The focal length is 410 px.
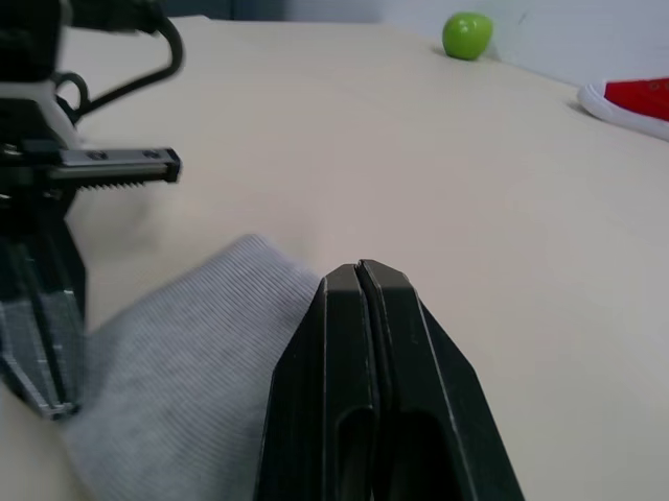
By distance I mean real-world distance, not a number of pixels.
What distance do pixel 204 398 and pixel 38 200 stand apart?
0.09m

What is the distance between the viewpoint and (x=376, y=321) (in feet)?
0.23

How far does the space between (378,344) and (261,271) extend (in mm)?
64

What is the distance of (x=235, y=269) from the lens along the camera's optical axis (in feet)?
0.41

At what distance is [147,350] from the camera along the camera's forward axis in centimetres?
11.0

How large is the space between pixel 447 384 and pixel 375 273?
0.03 m

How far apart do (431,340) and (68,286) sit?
0.331ft

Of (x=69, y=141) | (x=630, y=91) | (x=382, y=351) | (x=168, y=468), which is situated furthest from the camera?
(x=630, y=91)

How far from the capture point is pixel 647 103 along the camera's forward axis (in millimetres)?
457

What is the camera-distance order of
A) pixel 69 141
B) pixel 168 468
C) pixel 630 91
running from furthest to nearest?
pixel 630 91 → pixel 69 141 → pixel 168 468

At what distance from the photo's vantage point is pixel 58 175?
0.428ft

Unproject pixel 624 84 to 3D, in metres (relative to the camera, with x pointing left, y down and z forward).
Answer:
(-0.340, -0.191, 0.480)

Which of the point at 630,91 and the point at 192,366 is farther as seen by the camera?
the point at 630,91

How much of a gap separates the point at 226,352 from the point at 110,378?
31 millimetres

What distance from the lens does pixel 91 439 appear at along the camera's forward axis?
0.10 metres

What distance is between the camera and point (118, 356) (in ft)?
0.36

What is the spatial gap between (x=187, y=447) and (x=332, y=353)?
51mm

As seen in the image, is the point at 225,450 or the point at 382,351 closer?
the point at 382,351

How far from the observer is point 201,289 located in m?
0.12

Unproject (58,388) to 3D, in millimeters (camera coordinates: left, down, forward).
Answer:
(68, 35, 100)

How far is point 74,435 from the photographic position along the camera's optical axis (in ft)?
0.32

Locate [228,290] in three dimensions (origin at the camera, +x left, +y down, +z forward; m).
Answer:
(0.031, 0.013, 0.119)
